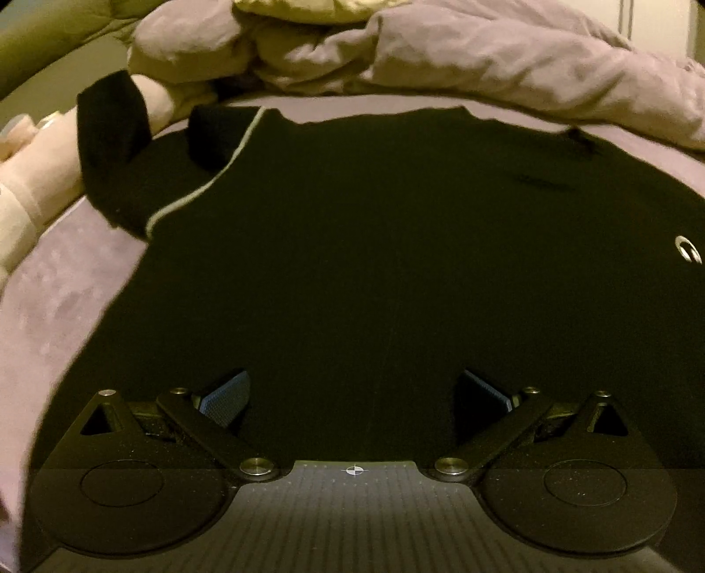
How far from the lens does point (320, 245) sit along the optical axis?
0.20m

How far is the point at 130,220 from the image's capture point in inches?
9.90

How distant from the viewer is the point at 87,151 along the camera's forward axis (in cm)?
32.5

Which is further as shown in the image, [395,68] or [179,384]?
[395,68]

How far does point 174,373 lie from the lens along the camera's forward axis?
14.8 cm

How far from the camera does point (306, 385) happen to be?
0.14 meters

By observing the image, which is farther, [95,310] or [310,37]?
[310,37]

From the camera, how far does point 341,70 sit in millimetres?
428

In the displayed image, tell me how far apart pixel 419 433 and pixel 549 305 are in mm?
96

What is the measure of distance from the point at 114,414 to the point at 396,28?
20.29 inches

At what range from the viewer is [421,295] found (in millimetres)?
167

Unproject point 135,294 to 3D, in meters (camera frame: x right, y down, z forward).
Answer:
(-0.137, 0.002, 0.178)

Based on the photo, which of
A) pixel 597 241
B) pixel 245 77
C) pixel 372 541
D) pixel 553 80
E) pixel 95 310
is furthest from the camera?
pixel 245 77

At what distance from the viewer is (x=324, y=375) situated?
143mm

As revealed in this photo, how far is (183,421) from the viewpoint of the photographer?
0.08m

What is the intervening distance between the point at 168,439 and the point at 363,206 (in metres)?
0.18

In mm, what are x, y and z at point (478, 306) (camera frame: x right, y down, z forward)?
(64, 8, 158)

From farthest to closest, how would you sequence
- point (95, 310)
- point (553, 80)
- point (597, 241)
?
point (553, 80) → point (95, 310) → point (597, 241)

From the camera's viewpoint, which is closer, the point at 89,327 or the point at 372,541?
the point at 372,541

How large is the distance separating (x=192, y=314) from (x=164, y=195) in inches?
6.44

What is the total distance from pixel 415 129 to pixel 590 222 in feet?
0.61

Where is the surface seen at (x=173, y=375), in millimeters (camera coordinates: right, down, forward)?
(-91, 43, 147)

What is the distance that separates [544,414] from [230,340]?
5.67 inches
